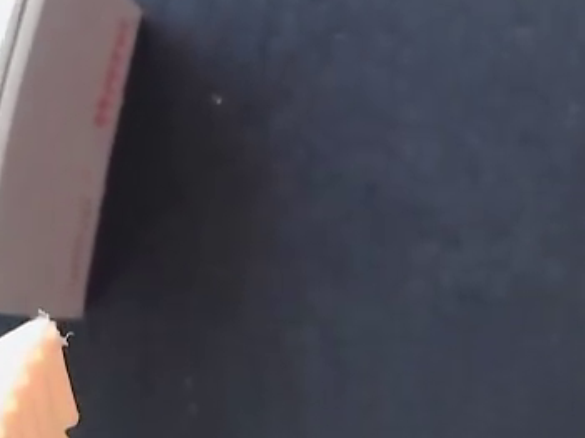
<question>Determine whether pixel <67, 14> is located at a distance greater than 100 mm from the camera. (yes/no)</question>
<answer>Yes.</answer>
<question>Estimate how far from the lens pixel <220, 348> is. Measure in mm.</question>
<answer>343</answer>
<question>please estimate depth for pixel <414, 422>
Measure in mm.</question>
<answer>326</answer>
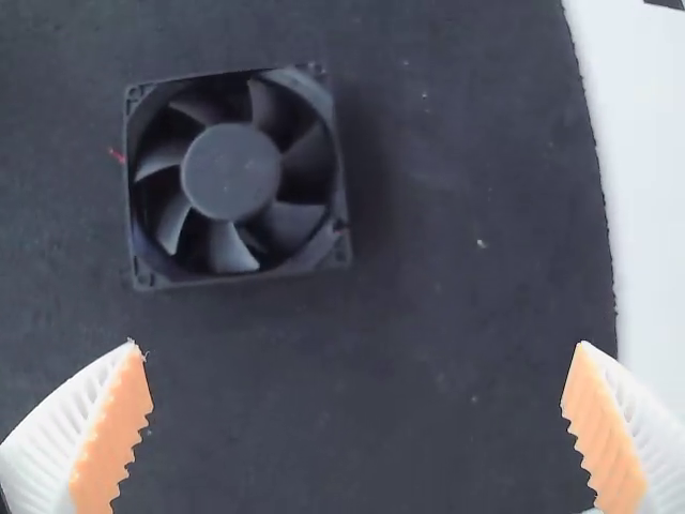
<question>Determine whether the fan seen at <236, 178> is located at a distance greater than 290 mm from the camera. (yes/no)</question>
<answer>No.</answer>
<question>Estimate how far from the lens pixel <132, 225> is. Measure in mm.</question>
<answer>234</answer>
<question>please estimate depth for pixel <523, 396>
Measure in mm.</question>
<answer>284</answer>
